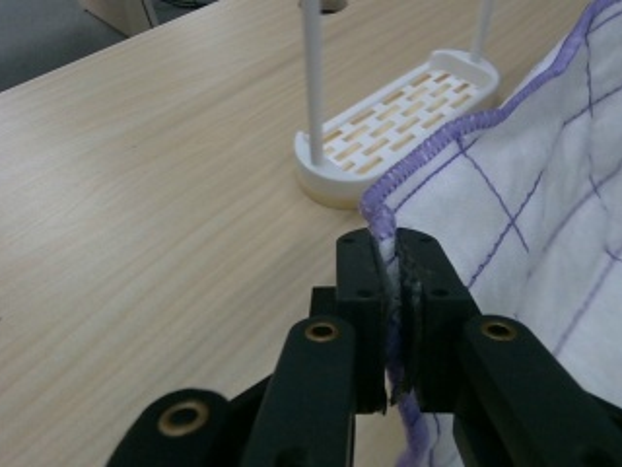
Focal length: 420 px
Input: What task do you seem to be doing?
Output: hanging a cloth on a rack
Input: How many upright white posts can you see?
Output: There are two upright white posts.
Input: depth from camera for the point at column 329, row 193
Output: 24.4 cm
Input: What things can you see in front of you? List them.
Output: cloth, white rack, wooden table, gripper
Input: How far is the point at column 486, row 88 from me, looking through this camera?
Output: 27.8 cm
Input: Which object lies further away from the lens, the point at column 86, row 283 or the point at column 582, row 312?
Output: The point at column 86, row 283
